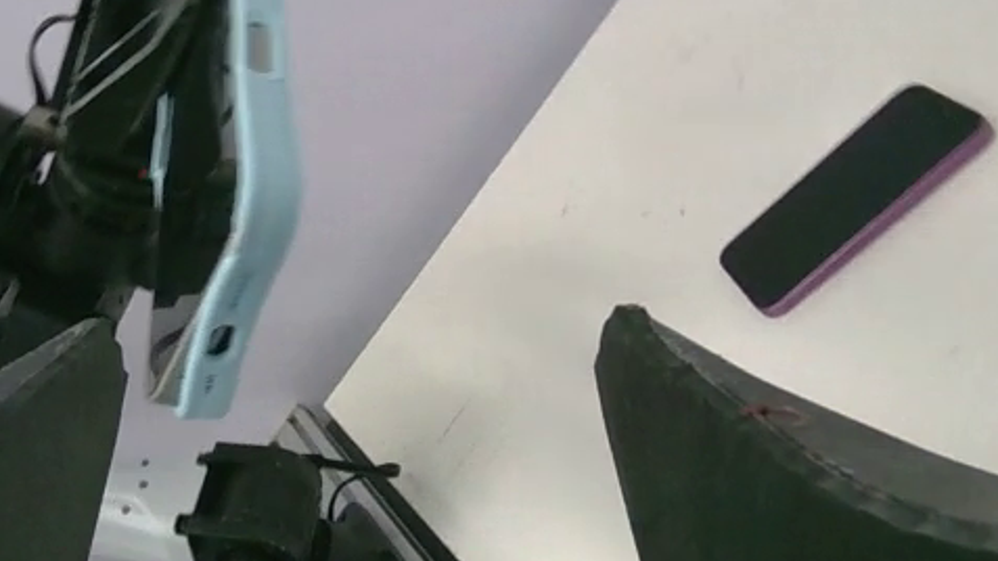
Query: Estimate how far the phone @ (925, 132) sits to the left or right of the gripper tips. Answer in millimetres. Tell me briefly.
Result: 296 millimetres right, approximately.
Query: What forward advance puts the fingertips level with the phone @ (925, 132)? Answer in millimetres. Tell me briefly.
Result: About 257 millimetres along the axis.
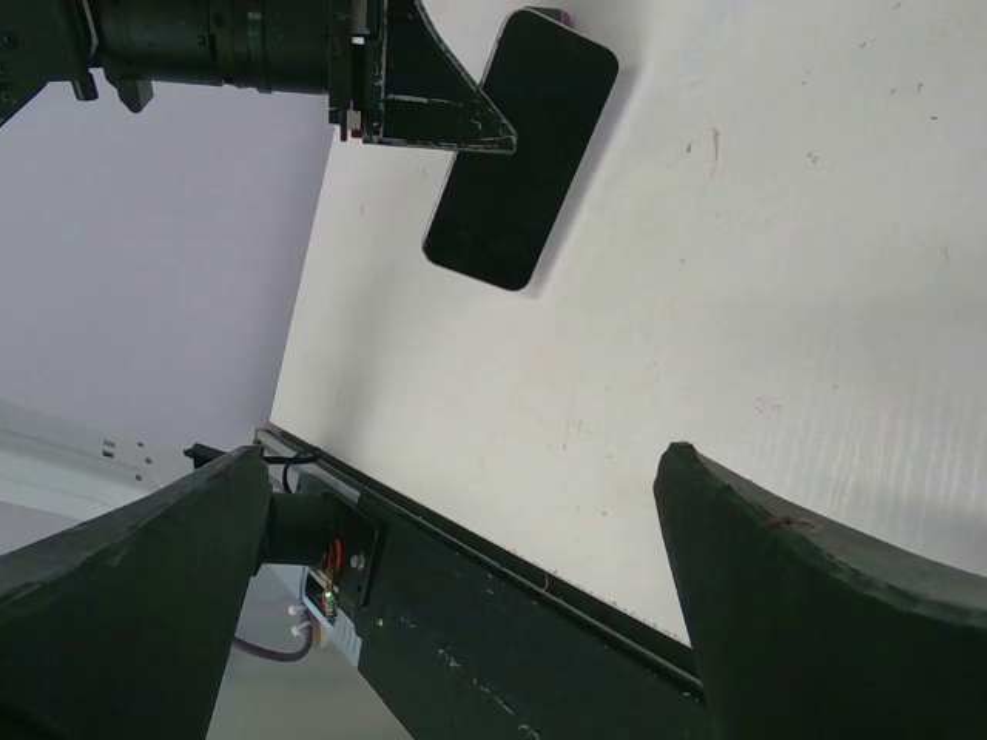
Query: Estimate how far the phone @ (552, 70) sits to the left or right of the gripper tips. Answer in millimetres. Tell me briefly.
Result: 47 millimetres right, approximately.
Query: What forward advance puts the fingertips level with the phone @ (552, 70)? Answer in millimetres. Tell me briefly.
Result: About 286 millimetres along the axis.
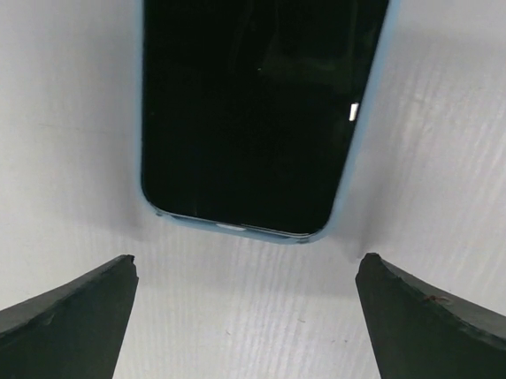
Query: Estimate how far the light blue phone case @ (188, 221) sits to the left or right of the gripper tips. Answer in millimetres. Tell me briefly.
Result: 22 millimetres left, approximately.
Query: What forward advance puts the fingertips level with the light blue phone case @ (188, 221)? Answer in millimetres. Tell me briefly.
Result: About 10 millimetres along the axis.
